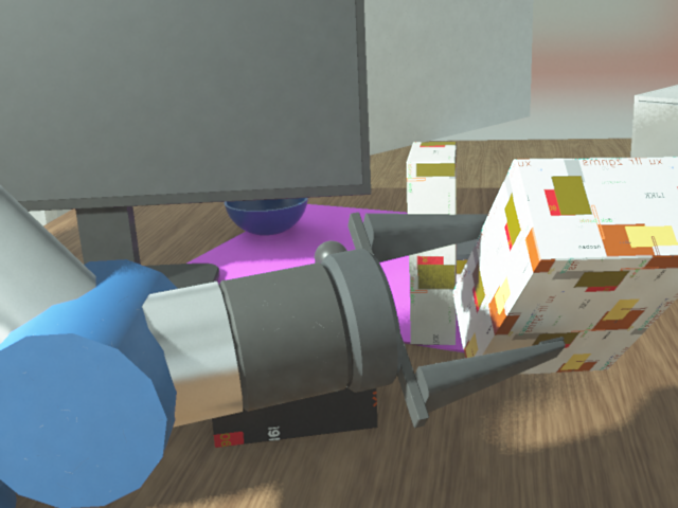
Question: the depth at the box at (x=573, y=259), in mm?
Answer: 405 millimeters

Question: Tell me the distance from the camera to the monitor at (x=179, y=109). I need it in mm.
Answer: 830 millimeters

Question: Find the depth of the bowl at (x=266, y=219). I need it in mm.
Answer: 1063 millimeters

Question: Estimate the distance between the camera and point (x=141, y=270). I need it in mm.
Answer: 455 millimeters

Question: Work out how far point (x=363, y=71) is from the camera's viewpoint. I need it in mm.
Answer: 820 millimeters

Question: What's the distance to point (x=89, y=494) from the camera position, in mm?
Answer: 393 millimeters

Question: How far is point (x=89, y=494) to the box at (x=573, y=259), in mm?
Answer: 261 millimeters

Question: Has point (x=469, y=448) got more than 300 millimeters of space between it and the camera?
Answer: yes

